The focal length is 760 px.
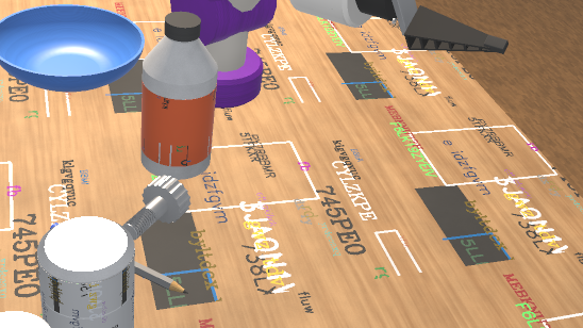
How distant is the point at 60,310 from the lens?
426 millimetres

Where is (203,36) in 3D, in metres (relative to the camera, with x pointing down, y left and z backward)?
(-0.126, 0.087, -0.752)

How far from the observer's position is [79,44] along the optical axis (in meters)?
0.852

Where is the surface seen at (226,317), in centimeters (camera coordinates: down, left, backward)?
(11.6, 4.9, -57.3)

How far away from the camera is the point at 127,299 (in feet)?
1.449

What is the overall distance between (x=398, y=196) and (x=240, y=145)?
0.163 metres

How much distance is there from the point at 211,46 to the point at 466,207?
0.991 feet

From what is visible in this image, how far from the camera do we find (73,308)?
422 millimetres

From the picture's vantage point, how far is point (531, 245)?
0.687m

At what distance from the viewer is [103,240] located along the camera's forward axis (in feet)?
1.418

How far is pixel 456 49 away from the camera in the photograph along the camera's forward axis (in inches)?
23.83

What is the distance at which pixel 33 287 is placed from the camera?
573 millimetres

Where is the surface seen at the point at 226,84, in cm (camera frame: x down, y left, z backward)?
(-8.2, 6.7, -77.9)

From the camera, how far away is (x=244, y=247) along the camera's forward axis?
63.6cm

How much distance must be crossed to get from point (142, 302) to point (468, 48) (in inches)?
12.69
